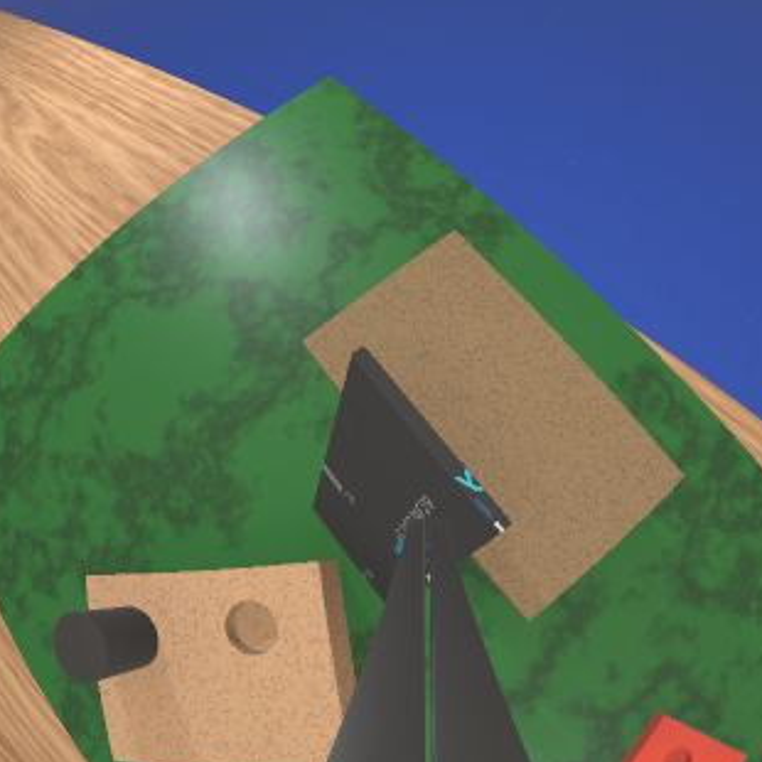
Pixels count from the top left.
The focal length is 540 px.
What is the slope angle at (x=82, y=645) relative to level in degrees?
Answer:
~0°
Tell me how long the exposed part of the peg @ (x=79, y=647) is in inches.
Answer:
~1.6 inches
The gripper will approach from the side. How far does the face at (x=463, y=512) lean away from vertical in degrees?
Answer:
~24°
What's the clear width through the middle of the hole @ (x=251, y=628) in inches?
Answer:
~1.0 inches
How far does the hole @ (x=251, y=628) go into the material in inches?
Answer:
~0.4 inches
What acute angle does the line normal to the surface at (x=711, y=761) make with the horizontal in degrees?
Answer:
~90°
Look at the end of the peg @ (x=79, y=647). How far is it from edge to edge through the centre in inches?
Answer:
~1.2 inches
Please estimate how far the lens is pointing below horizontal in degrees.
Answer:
~71°
